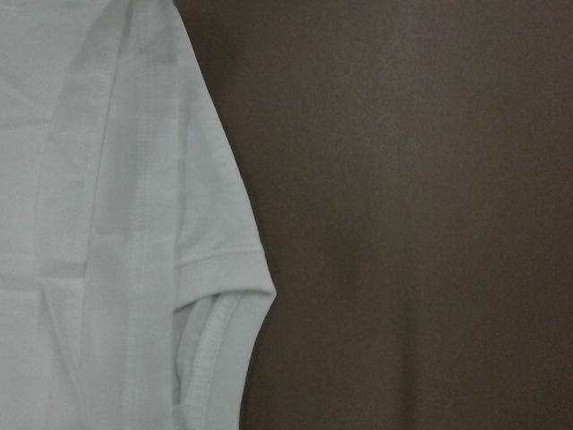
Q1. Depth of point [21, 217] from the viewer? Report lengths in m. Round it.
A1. Its depth is about 0.24 meters.

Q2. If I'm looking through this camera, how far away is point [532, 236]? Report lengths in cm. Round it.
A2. 23 centimeters, roughly.

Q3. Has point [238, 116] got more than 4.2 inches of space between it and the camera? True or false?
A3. True

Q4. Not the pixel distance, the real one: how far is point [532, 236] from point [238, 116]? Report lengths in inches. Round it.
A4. Straight line: 7 inches.

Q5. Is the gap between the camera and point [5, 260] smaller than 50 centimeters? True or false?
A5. True

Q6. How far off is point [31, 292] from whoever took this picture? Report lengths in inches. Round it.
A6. Around 9 inches.

